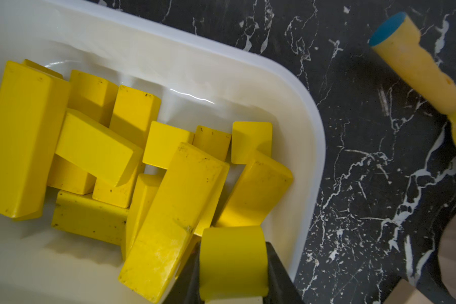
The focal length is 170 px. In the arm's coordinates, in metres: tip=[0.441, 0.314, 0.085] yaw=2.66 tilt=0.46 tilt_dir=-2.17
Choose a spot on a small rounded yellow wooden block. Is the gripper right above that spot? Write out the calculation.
Small rounded yellow wooden block: pixel (232, 269)
Where the gripper would land: (237, 251)
Gap right in the image ≈ -0.003 m
Gap up in the image ≈ 0.002 m
Image right, in the arm's axes = (cos(yaw), sin(yaw)) = (cos(2.66), sin(2.66)) = (-0.886, 0.463)
Image up, in the arm's axes = (-sin(yaw), cos(yaw)) = (-0.463, -0.886)
Move = gap right * image right + gap up * image up = -0.003 * (-0.886, 0.463) + 0.002 * (-0.463, -0.886) = (0.002, -0.003) m
Target = tip + move = (0.441, 0.314) + (0.002, -0.003) = (0.443, 0.311) m
Distance to move = sqrt(0.002^2 + (-0.003)^2) = 0.004 m
Lined up (within 0.02 m)? 0.004 < 0.02, so yes
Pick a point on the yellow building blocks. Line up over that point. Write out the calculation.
Yellow building blocks: pixel (184, 189)
Where the gripper would land: (237, 251)
Gap right in the image ≈ -0.033 m
Gap up in the image ≈ 0.030 m
Image right, in the arm's axes = (cos(yaw), sin(yaw)) = (cos(2.66), sin(2.66)) = (-0.886, 0.463)
Image up, in the arm's axes = (-sin(yaw), cos(yaw)) = (-0.463, -0.886)
Move = gap right * image right + gap up * image up = -0.033 * (-0.886, 0.463) + 0.030 * (-0.463, -0.886) = (0.015, -0.042) m
Target = tip + move = (0.441, 0.314) + (0.015, -0.042) = (0.456, 0.272) m
Distance to move = sqrt(0.015^2 + (-0.042)^2) = 0.045 m
Lined up before moving (within 0.02 m)? 0.045 >= 0.02, so no
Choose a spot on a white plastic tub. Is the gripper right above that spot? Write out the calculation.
White plastic tub: pixel (302, 126)
Where the gripper would land: (237, 251)
Gap right in the image ≈ 0.040 m
Gap up in the image ≈ 0.067 m
Image right, in the arm's axes = (cos(yaw), sin(yaw)) = (cos(2.66), sin(2.66)) = (-0.886, 0.463)
Image up, in the arm's axes = (-sin(yaw), cos(yaw)) = (-0.463, -0.886)
Move = gap right * image right + gap up * image up = 0.040 * (-0.886, 0.463) + 0.067 * (-0.463, -0.886) = (-0.066, -0.041) m
Target = tip + move = (0.441, 0.314) + (-0.066, -0.041) = (0.375, 0.273) m
Distance to move = sqrt((-0.066)^2 + (-0.041)^2) = 0.078 m
Lined up (within 0.02 m)? 0.078 >= 0.02, so no
